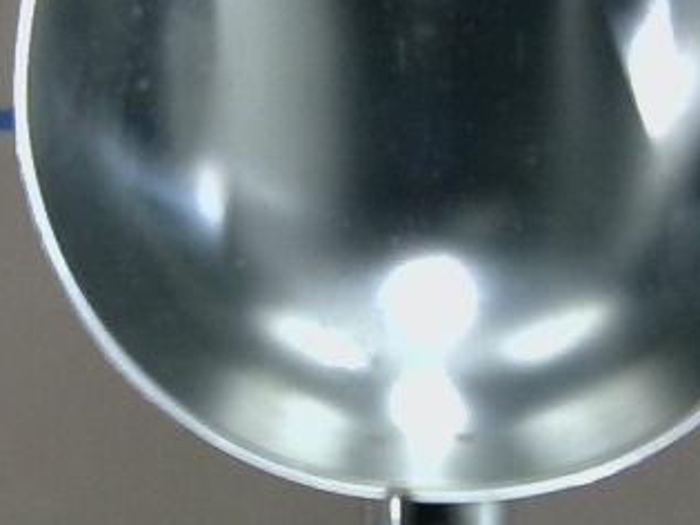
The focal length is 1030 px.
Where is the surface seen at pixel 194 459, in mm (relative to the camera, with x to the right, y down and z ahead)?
(-61, 77, 406)

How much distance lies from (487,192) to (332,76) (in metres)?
0.023

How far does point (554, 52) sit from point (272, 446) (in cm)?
5.5

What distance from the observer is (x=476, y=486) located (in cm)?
10.5

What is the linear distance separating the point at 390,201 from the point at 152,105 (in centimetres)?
2.9

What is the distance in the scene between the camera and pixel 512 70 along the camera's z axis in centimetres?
11.9

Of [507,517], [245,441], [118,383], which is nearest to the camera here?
[245,441]

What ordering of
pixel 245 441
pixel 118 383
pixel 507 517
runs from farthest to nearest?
pixel 118 383
pixel 507 517
pixel 245 441

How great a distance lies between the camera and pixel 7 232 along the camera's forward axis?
0.437 metres

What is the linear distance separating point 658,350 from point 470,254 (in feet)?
0.076

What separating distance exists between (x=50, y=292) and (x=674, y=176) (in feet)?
1.160

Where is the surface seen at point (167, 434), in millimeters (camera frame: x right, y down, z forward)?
(-72, 68, 410)

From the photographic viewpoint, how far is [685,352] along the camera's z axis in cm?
11.0

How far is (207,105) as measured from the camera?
118mm

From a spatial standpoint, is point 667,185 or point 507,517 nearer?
point 667,185

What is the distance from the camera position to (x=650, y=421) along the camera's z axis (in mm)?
107

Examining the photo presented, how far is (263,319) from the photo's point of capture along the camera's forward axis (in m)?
0.116

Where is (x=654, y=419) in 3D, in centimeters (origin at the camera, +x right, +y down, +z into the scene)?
(3.1, 1.6, 10.7)

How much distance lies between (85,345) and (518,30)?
1.097 feet

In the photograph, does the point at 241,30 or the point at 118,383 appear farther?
the point at 118,383

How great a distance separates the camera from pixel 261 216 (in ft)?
0.388

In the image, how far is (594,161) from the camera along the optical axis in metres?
0.117

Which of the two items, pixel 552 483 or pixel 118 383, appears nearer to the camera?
pixel 552 483
